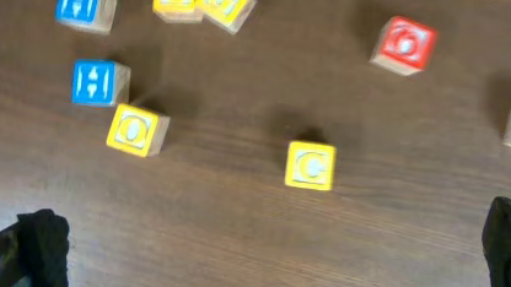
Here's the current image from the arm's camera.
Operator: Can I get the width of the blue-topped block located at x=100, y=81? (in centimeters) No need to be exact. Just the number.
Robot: 4
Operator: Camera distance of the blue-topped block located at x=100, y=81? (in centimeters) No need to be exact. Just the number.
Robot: 28
